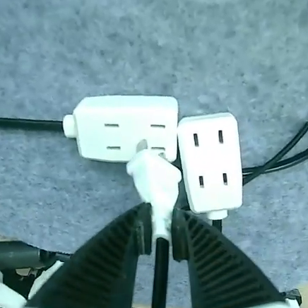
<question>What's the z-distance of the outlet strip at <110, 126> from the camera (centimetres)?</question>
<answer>Approximately 15.3 centimetres.</answer>
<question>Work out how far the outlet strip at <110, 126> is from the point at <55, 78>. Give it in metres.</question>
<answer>Approximately 0.038 metres.</answer>
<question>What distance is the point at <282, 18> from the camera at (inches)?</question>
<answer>Approximately 5.7 inches.</answer>
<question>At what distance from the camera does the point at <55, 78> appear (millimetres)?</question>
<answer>Approximately 164 millimetres.</answer>
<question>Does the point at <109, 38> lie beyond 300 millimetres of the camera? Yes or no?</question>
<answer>No.</answer>
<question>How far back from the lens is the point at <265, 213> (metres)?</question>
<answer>Approximately 0.201 metres.</answer>
